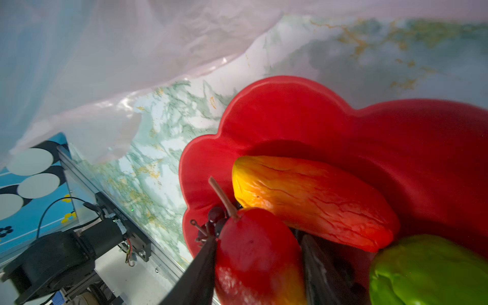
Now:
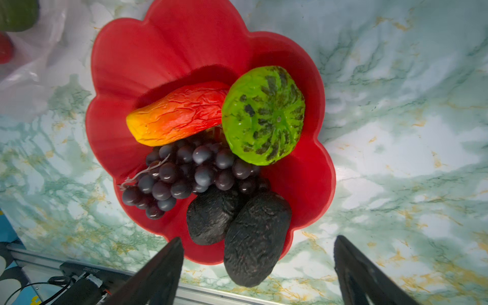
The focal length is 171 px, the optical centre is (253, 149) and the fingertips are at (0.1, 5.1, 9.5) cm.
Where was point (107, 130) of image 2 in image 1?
[203, 162]
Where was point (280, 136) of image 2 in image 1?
out of view
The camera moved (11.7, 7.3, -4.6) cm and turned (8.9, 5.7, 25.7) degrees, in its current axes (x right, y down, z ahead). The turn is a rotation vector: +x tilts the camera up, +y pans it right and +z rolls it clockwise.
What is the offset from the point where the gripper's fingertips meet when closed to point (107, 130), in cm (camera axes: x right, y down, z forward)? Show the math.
Match in image 1: (203, 162)
Lens distortion: small
Without the rotation = (203, 162) rotated by (-8.9, -5.7, -25.7) degrees = (200, 215)
Disparity in x = 200 - 107 = 93 px
Pixels from centre = 200 - 253 = -53 px
Depth = (focal length · move right - pixels from centre · move ahead) / disparity = (171 · 11.7 - (-53) · (-4.6)) / 93 = (2000.7 - 243.8) / 93 = 1756.9 / 93 = 18.9 cm
Right of the camera ≈ -16.3 cm
Down from the camera ≈ -2.0 cm
Offset = (right, down, depth) - fingertips = (-16.3, -2.0, 18.9) - (0.1, 5.1, 9.5) = (-16.4, -7.1, 9.4) cm
Between the fingers? no
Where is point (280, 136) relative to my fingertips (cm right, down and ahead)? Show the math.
Match in image 1: out of view, so can't triangulate
Depth by eye ≈ 12.2 cm
Right of the camera = (x - centre x) · depth / focal length = (280 - 253) · 12.2 / 171 = 1.9 cm
Down from the camera = (y - centre y) · depth / focal length = (136 - 149) · 12.2 / 171 = -0.9 cm
Offset = (right, down, depth) - fingertips = (1.9, -0.9, 12.2) - (0.1, 5.1, 9.5) = (1.8, -6.0, 2.7) cm
Between the fingers? no
